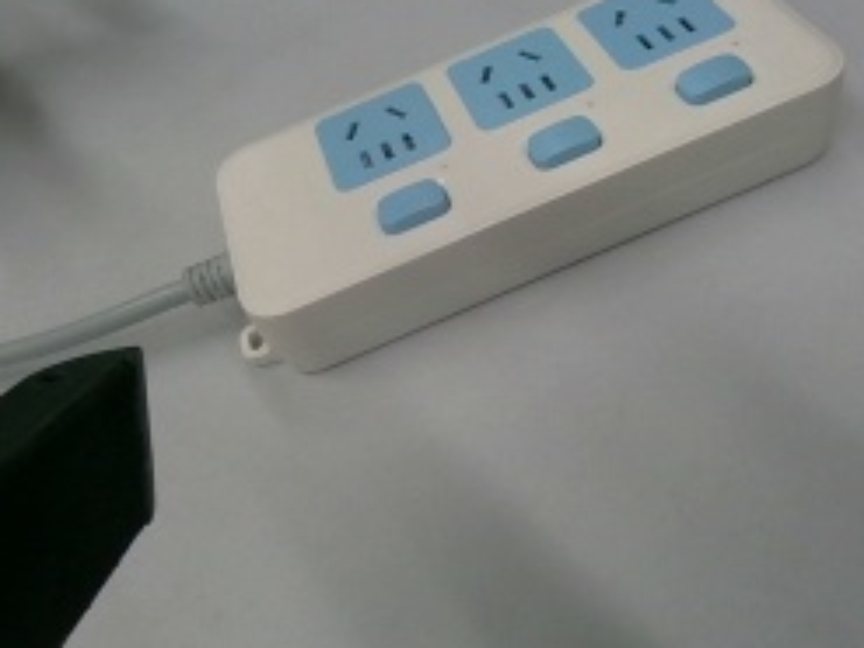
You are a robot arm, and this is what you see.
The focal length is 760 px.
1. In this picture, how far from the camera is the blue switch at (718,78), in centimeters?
~19.2 cm.
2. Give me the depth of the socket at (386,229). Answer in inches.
~7.6 in.
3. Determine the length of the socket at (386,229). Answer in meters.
~0.164 m.
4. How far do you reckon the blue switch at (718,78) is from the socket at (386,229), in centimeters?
~9.3 cm.
